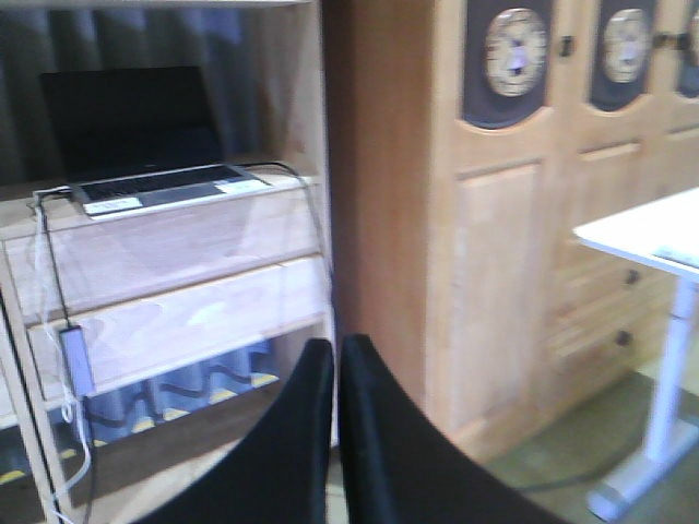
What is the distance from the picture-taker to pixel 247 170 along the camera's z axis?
111.0 centimetres

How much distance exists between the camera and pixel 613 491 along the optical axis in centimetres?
124.4

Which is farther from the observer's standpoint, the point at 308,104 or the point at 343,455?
the point at 308,104

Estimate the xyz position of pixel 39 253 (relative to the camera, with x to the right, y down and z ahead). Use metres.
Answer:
(-0.459, 0.020, 0.844)

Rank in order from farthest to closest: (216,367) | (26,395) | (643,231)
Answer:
(216,367) > (643,231) > (26,395)

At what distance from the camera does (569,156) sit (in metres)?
1.220

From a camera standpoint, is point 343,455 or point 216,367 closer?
point 343,455

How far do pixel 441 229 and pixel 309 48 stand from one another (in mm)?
426

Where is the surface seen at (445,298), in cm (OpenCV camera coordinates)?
(22.2, 12.0, 111.9)

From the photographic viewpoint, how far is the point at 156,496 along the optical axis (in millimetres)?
1162

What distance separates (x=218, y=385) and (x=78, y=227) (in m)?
0.816

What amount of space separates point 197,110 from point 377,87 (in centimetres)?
37.6

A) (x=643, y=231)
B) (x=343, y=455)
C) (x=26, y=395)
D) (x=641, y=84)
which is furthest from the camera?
(x=641, y=84)

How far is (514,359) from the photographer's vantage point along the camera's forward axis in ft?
4.356

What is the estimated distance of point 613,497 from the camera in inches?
48.55

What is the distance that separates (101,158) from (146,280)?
260 millimetres

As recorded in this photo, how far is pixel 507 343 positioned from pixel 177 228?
0.807 m

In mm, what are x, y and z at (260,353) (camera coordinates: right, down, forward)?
(-221, 324, 1559)

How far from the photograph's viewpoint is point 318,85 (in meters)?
1.026

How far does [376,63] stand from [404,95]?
0.099 metres

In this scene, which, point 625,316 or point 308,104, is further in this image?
point 625,316

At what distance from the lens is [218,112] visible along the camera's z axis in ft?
4.199

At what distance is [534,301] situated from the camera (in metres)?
1.309
